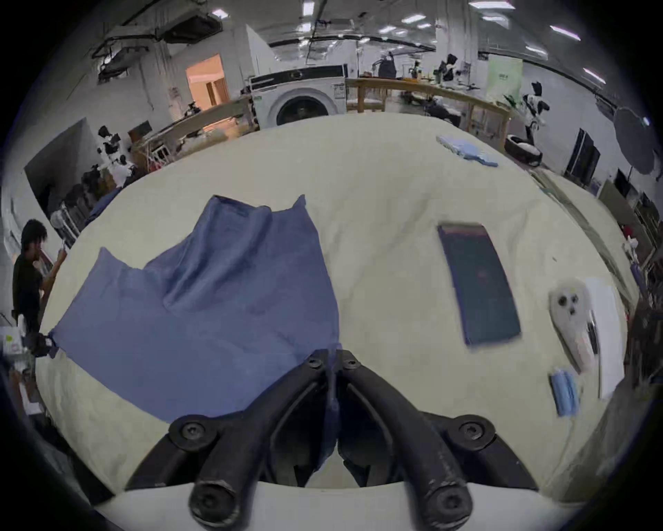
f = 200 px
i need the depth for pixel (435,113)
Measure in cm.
Around 273.9 cm.
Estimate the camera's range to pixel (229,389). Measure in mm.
The depth is 133 mm.
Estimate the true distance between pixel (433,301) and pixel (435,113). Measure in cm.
I'd say 441.3 cm.
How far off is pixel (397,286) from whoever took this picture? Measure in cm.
Somewhere near 19.0 cm.
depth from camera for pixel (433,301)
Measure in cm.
About 17.6 cm.
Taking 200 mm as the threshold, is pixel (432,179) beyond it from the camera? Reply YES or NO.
YES
